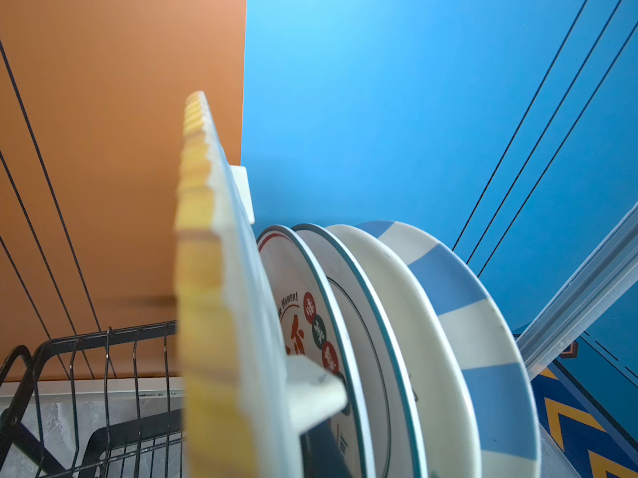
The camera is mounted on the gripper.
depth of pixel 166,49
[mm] About 226 mm.
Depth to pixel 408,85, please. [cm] The depth is 29.4 cm.
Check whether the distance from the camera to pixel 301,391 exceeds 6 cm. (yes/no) Yes.
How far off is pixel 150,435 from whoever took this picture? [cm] 34.1 cm or so.
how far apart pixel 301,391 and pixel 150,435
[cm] I get 39.7 cm.
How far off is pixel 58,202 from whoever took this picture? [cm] Somewhere near 27.2 cm.
